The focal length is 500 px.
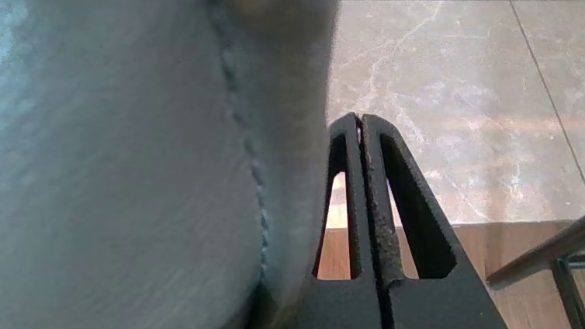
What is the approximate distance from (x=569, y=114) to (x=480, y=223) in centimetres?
35.2

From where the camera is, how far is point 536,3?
3.974ft

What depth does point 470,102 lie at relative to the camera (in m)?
1.046

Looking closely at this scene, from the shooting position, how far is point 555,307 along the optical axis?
2.669 ft

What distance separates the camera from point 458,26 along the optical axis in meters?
1.171

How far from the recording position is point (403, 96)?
106.0 centimetres

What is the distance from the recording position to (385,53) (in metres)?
1.126

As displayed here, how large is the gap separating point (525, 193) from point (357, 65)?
44.5cm

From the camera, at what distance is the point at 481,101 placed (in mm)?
1048

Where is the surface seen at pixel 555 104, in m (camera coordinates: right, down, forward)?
(0.567, -0.129, 1.040)

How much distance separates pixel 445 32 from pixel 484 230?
509 mm

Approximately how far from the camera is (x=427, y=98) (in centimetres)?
105.3

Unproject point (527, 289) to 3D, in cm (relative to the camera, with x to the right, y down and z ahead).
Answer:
(40.0, 21.3, 83.1)

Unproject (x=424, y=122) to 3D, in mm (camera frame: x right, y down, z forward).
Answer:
(276, -86, 1020)

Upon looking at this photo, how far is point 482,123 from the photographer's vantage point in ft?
3.338
